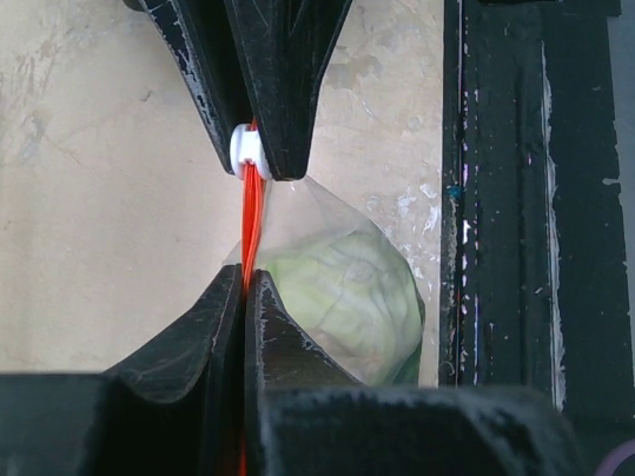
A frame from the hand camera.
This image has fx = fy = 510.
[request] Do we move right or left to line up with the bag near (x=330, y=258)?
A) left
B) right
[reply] B) right
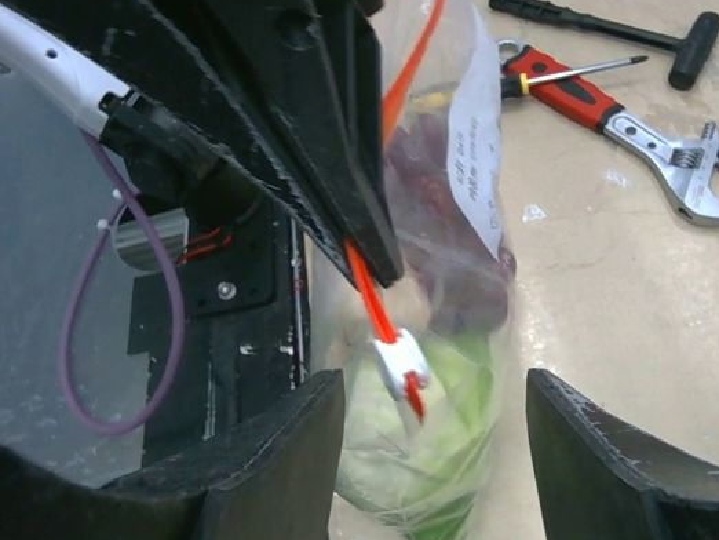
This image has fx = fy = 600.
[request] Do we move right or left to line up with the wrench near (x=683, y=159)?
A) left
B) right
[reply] B) right
